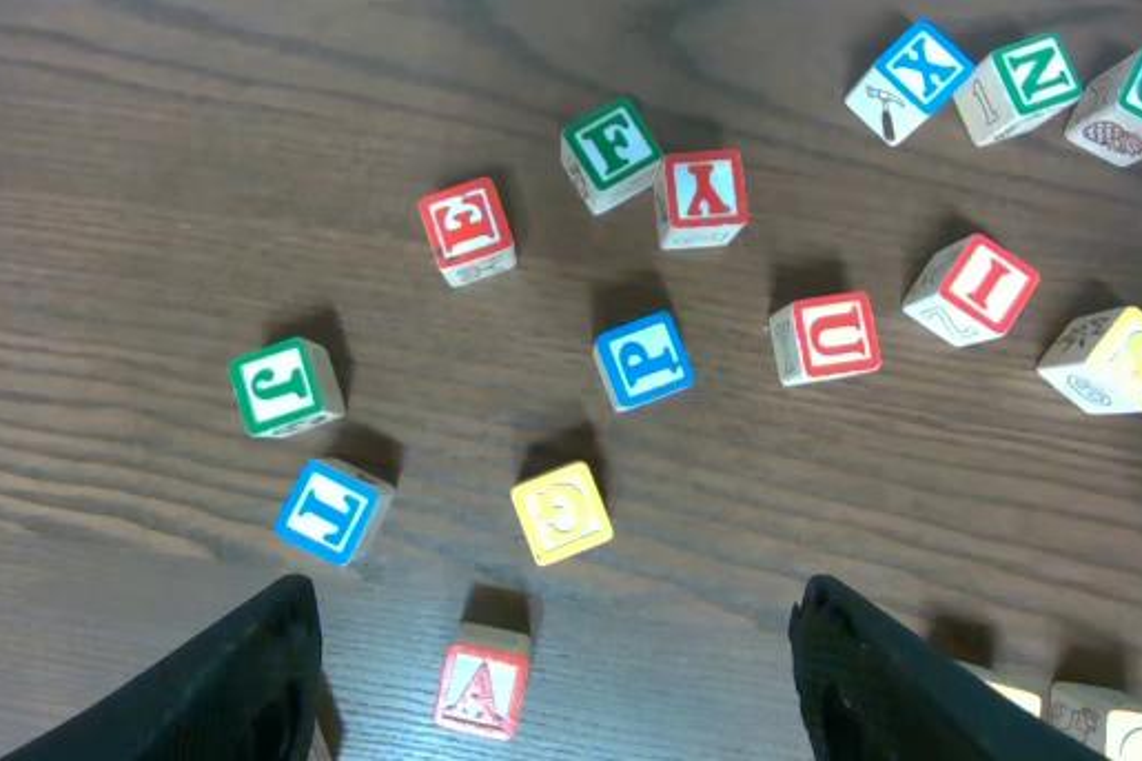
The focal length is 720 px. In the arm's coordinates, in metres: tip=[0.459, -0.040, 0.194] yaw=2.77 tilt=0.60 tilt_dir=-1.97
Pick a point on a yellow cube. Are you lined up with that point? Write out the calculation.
Yellow cube: pixel (557, 502)
Going straight down, the gripper lands at: (537, 522)
Offset right in the picture ≈ 0.007 m
Offset up in the picture ≈ 0.008 m
Picture right, in the arm's axes = (cos(yaw), sin(yaw)) = (cos(2.77), sin(2.77)) = (-0.932, 0.363)
Picture up, in the arm's axes = (-sin(yaw), cos(yaw)) = (-0.363, -0.932)
Move = offset right * picture right + offset up * picture up = 0.007 * (-0.932, 0.363) + 0.008 * (-0.363, -0.932) = (-0.009, -0.005) m
New position = tip + move = (0.459, -0.040) + (-0.009, -0.005) = (0.450, -0.045) m
Length of the move = sqrt((-0.009)^2 + (-0.005)^2) = 0.010 m
Lined up (within 0.02 m)? 0.010 < 0.02, so yes
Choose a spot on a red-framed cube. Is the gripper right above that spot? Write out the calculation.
Red-framed cube: pixel (464, 216)
Going straight down, the gripper lands at: (537, 522)
Offset right in the picture ≈ -0.030 m
Offset up in the picture ≈ 0.114 m
Picture right, in the arm's axes = (cos(yaw), sin(yaw)) = (cos(2.77), sin(2.77)) = (-0.932, 0.363)
Picture up, in the arm's axes = (-sin(yaw), cos(yaw)) = (-0.363, -0.932)
Move = offset right * picture right + offset up * picture up = -0.030 * (-0.932, 0.363) + 0.114 * (-0.363, -0.932) = (-0.013, -0.117) m
New position = tip + move = (0.459, -0.040) + (-0.013, -0.117) = (0.446, -0.157) m
Length of the move = sqrt((-0.013)^2 + (-0.117)^2) = 0.118 m
Lined up (within 0.02 m)? 0.118 >= 0.02, so no
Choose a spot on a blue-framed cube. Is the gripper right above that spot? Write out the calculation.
Blue-framed cube: pixel (641, 353)
Going straight down, the gripper lands at: (537, 522)
Offset right in the picture ≈ 0.038 m
Offset up in the picture ≈ 0.063 m
Picture right, in the arm's axes = (cos(yaw), sin(yaw)) = (cos(2.77), sin(2.77)) = (-0.932, 0.363)
Picture up, in the arm's axes = (-sin(yaw), cos(yaw)) = (-0.363, -0.932)
Move = offset right * picture right + offset up * picture up = 0.038 * (-0.932, 0.363) + 0.063 * (-0.363, -0.932) = (-0.058, -0.045) m
New position = tip + move = (0.459, -0.040) + (-0.058, -0.045) = (0.401, -0.085) m
Length of the move = sqrt((-0.058)^2 + (-0.045)^2) = 0.073 m
Lined up (within 0.02 m)? 0.073 >= 0.02, so no
